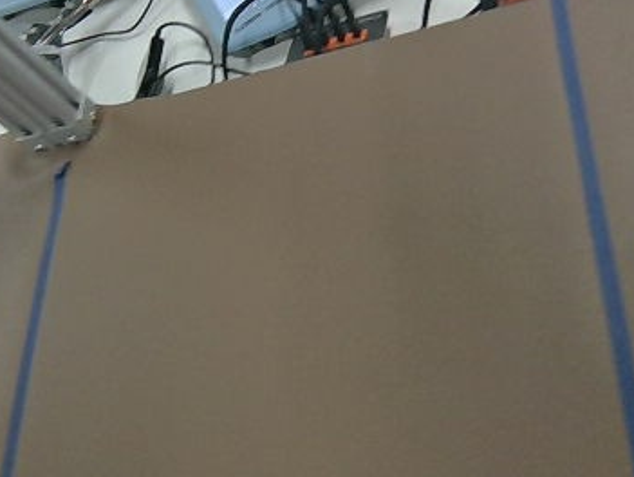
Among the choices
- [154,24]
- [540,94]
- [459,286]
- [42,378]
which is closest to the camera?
[459,286]

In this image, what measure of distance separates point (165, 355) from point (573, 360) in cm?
25.6

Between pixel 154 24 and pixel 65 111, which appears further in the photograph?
pixel 154 24

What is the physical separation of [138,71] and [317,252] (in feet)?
1.303

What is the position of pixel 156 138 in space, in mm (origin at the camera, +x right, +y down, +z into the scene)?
(-126, -78, 644)

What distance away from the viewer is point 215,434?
51.3cm

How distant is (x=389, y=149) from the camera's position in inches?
21.82

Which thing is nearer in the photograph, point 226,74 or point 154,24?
point 226,74

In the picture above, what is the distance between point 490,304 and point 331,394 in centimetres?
10.6

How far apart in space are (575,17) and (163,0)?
0.490 m

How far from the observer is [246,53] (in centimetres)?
78.5

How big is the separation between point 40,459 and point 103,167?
8.81 inches

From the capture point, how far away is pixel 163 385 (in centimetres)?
54.2

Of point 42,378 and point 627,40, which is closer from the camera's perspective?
point 627,40

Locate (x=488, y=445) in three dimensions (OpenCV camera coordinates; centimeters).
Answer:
(8.9, 10.7, 44.8)

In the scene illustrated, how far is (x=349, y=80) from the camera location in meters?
0.593

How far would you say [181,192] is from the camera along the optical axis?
610 mm

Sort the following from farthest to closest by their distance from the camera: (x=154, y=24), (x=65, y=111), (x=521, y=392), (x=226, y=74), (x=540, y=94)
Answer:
(x=154, y=24) > (x=226, y=74) > (x=65, y=111) > (x=540, y=94) > (x=521, y=392)

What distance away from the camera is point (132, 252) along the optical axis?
23.72 inches

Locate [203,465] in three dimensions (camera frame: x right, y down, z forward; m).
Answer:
(-0.068, 0.135, 0.507)

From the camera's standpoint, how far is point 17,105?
0.630 m

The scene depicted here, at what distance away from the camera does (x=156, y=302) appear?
575mm

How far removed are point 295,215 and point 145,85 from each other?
313 millimetres
